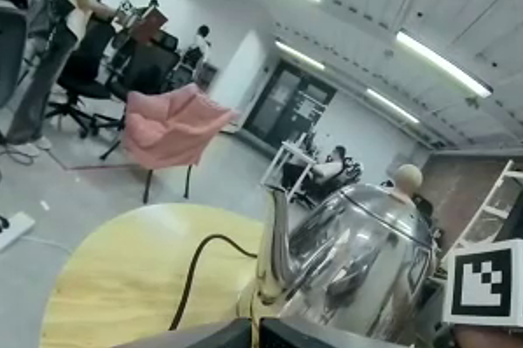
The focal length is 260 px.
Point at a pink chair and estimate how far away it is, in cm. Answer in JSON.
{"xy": [174, 126], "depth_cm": 173.9}
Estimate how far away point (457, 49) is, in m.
2.51
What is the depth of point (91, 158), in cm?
188.3
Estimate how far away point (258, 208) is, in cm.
313.5
